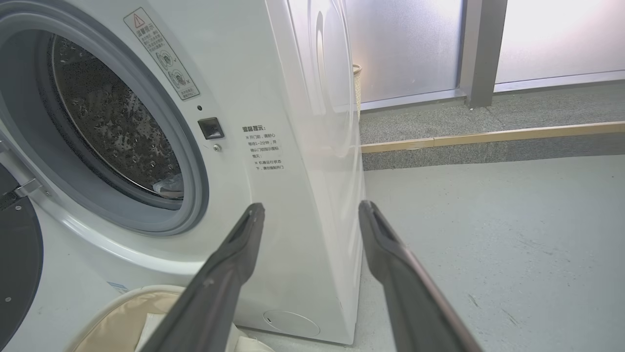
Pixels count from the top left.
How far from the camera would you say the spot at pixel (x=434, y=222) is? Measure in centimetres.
That's 68 centimetres.

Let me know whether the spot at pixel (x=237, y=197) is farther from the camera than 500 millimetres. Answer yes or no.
No.

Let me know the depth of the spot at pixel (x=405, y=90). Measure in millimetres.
Maybe 1061 millimetres.

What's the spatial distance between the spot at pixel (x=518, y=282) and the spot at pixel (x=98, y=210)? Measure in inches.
Close to 33 inches.

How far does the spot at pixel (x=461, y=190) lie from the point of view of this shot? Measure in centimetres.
It's 76 centimetres away.

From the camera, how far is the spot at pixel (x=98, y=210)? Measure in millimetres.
Depth: 401 millimetres.

